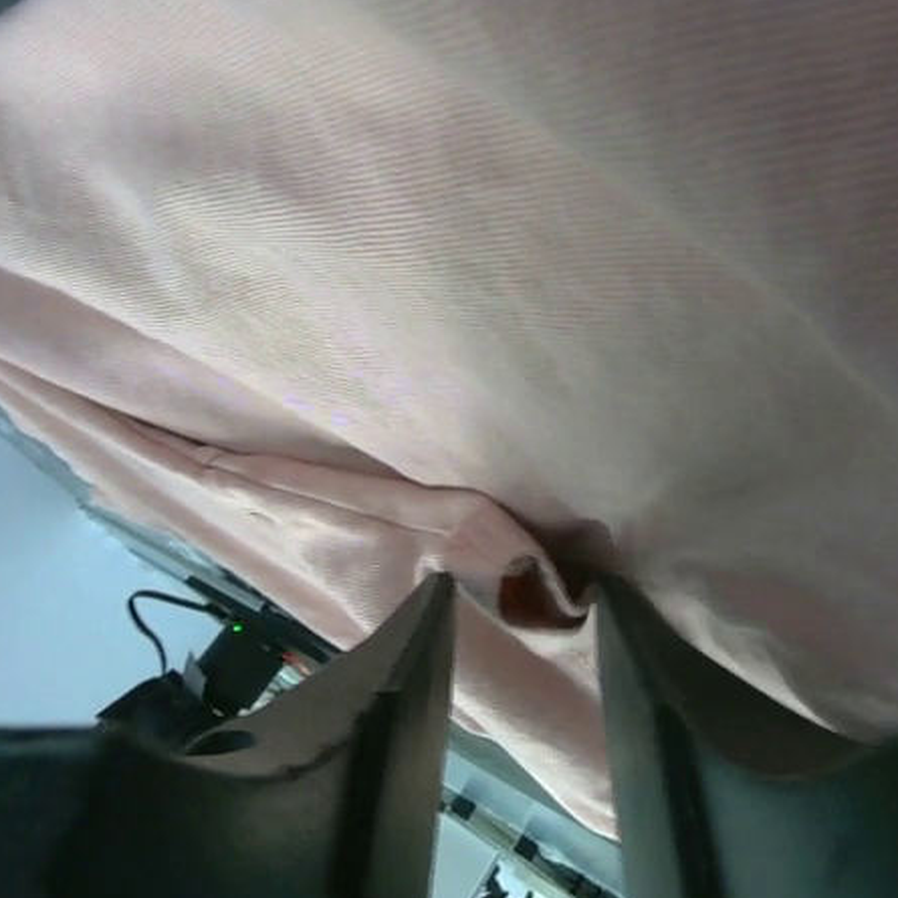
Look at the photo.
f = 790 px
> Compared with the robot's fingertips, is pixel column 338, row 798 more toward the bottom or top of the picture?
bottom
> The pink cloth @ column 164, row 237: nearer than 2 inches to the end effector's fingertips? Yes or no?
no
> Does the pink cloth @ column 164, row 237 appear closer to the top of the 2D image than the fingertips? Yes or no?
yes
